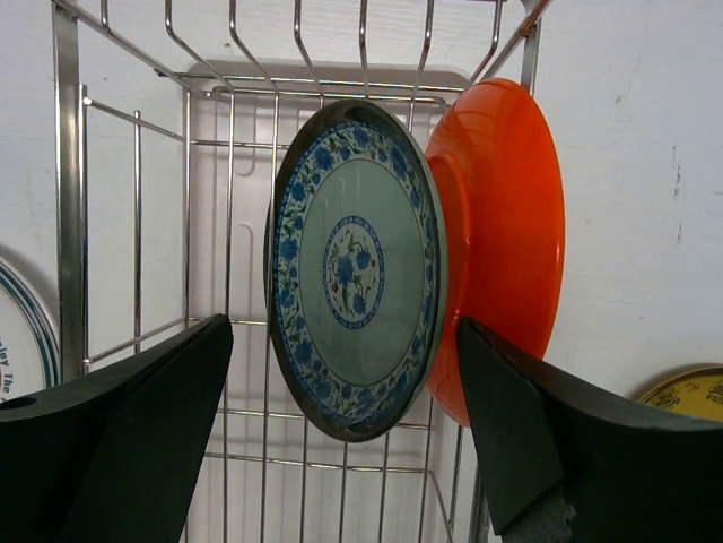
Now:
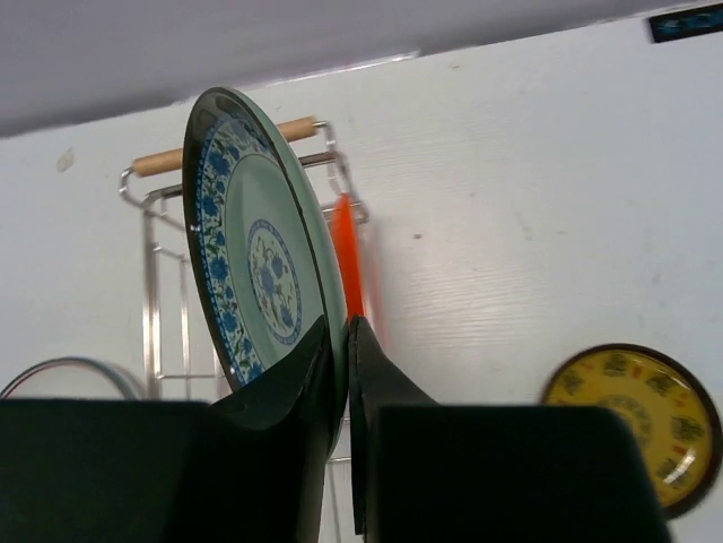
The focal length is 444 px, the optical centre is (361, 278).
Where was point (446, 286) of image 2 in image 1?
hidden
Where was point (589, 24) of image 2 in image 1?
out of view
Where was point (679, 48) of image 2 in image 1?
out of view
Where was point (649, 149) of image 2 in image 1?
out of view
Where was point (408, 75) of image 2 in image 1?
out of view
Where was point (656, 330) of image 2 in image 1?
out of view
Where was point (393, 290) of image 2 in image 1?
hidden
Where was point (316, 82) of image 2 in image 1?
out of view
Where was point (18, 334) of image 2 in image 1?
out of view
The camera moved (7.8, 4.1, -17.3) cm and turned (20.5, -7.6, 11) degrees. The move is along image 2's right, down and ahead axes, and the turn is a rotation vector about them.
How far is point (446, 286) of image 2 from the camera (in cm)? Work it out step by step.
Same point in image 1: hidden, so can't triangulate
Estimated depth ~ 45.3 cm
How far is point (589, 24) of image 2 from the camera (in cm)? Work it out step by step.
Same point in image 1: out of view, so can't triangulate
Estimated depth ~ 49.6 cm
